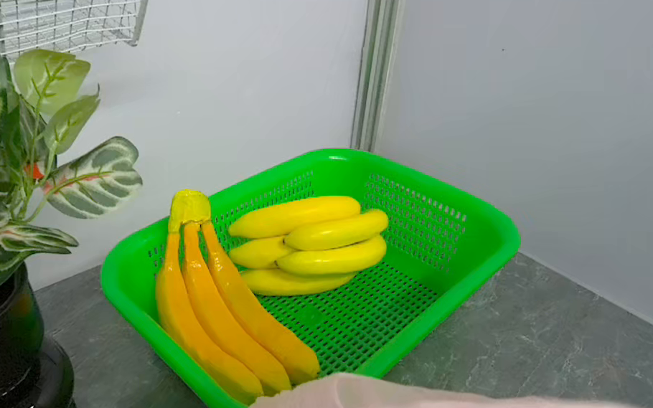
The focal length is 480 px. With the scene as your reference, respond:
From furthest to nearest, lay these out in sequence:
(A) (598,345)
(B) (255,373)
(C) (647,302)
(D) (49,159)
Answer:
1. (C) (647,302)
2. (A) (598,345)
3. (B) (255,373)
4. (D) (49,159)

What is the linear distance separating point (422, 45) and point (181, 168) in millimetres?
389

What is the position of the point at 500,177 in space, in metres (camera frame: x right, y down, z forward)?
(0.230, -0.026, 0.732)

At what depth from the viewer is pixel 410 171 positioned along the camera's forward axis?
0.61 m

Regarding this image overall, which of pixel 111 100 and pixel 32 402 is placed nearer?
pixel 32 402

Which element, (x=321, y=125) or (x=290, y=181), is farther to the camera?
(x=321, y=125)

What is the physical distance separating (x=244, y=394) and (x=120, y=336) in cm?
18.3

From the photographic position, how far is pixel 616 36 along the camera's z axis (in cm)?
61.3

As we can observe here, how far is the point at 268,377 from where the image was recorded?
38.5 cm

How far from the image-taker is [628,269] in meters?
0.64

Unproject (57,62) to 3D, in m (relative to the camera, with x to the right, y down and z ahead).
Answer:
(-0.145, -0.071, 0.252)

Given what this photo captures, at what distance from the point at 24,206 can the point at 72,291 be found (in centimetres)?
31.0

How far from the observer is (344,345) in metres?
0.49

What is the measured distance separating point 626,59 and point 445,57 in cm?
21.8

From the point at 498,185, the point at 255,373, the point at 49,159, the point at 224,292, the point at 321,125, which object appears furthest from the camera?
the point at 321,125

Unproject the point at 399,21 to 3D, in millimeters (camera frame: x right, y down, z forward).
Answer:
(97, -243, 797)

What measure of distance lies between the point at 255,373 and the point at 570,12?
525mm

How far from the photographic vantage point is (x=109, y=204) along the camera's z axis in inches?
11.61

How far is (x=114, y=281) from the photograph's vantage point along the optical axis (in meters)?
0.40

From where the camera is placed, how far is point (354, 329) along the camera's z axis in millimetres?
516

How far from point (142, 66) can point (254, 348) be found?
34.1cm

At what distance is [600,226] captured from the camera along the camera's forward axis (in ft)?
2.14

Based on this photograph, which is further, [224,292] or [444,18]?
[444,18]
